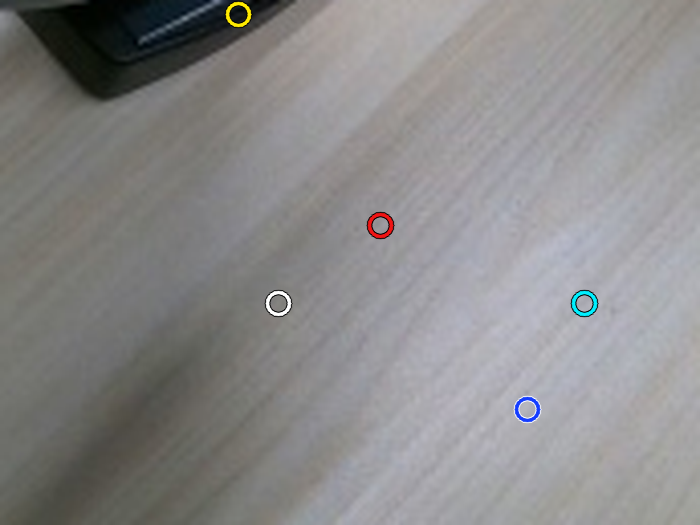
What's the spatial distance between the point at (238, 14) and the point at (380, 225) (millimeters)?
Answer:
Approx. 48mm.
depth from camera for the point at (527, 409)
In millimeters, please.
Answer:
Approx. 175mm.
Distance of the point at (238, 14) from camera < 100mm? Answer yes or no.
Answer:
No.
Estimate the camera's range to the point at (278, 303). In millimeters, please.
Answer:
Approx. 163mm.
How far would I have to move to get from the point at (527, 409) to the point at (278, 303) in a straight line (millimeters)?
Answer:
Approx. 52mm.
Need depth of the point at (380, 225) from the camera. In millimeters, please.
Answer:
Approx. 172mm.
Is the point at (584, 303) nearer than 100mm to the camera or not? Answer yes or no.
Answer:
No.
